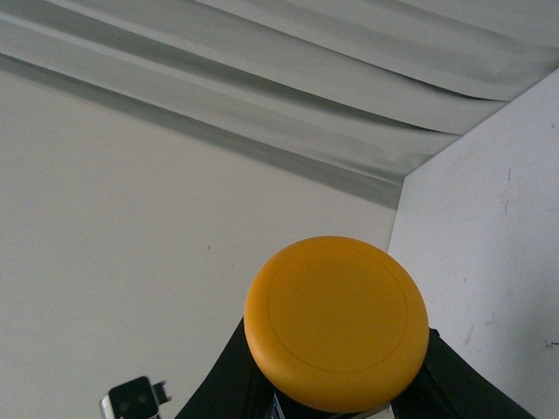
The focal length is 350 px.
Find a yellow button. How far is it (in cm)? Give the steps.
Position in the image: (336, 326)
Edge pixels: (244, 324), (427, 324)
Size in the image = 427 − 244 = 183 px
Real size ≈ 3.6 cm
Depth = focal length × real size / size in the image = 350 × 3.6 / 183 = 6.9 cm
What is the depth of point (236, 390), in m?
0.06
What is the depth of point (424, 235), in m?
0.69
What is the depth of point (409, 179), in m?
0.86
